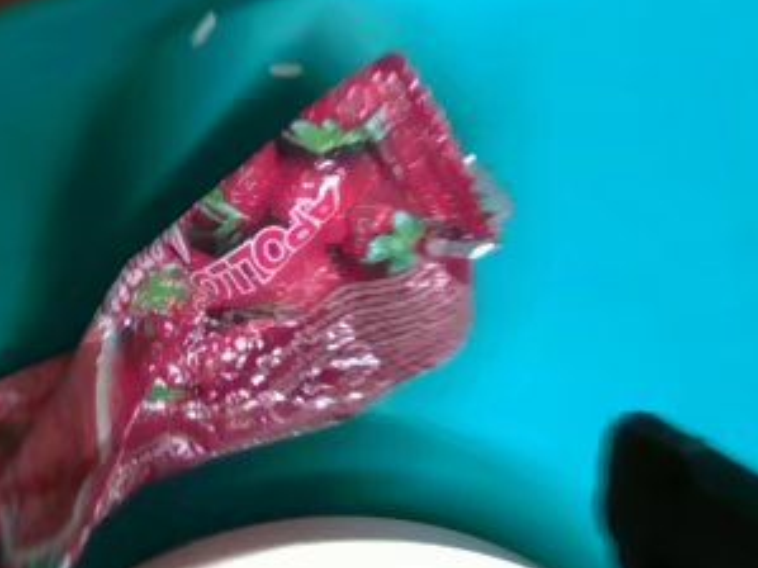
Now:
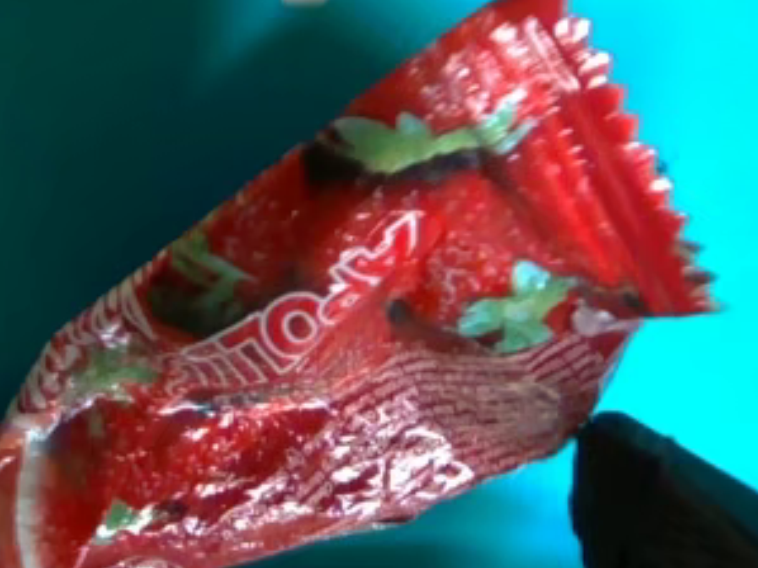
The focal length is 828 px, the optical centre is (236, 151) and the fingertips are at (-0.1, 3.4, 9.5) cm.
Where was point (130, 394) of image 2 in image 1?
[170, 310]
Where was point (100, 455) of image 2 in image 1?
[150, 350]
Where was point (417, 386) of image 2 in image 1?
[352, 312]
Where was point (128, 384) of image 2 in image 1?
[169, 302]
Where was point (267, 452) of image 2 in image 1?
[256, 355]
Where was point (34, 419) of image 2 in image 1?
[111, 320]
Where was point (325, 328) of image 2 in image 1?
[289, 252]
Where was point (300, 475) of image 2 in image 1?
[277, 372]
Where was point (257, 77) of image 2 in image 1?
[248, 122]
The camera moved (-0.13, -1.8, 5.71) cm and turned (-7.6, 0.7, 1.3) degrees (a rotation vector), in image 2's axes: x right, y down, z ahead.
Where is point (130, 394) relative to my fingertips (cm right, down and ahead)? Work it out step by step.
Same point in image 1: (170, 310)
Lens distortion: small
Without the rotation = (170, 310) rotated by (7.6, -0.7, -1.3) degrees = (163, 200)
Parallax in y = 200 - 394 = -194 px
Pixels from centre = 200 - 151 = 49 px
Depth = (focal length · move down - pixels from centre · move ahead) / parallax = (828 · (-1.8) - 49 · 5.71) / (-194) = (-1490.4 - 279.79) / (-194) = -1770.19 / (-194) = 9.1 cm
Right of the camera = (x - centre x) · depth / focal length = (130 - 236) · 9.1 / 828 = -1.2 cm
Down from the camera = (y - centre y) · depth / focal length = (394 - 151) · 9.1 / 828 = 2.7 cm
Offset = (right, down, depth) - fingertips = (-1.2, 2.7, 9.1) - (-0.1, 3.4, 9.5) = (-1.1, -0.7, -0.4) cm
Would closing now pinch that exact spot? yes
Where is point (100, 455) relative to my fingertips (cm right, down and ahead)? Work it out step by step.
Same point in image 1: (150, 350)
Lens distortion: small
Without the rotation = (150, 350) rotated by (7.6, -0.7, -1.3) degrees = (145, 239)
Parallax in y = 239 - 455 = -216 px
Pixels from centre = 239 - 151 = 88 px
Depth = (focal length · move down - pixels from centre · move ahead) / parallax = (828 · (-1.8) - 88 · 5.71) / (-216) = (-1490.4 - 502.48) / (-216) = -1992.88 / (-216) = 9.2 cm
Right of the camera = (x - centre x) · depth / focal length = (100 - 236) · 9.2 / 828 = -1.5 cm
Down from the camera = (y - centre y) · depth / focal length = (455 - 151) · 9.2 / 828 = 3.4 cm
Offset = (right, down, depth) - fingertips = (-1.5, 3.4, 9.2) - (-0.1, 3.4, 9.5) = (-1.4, 0.0, -0.3) cm
Would closing now pinch that exact spot? yes
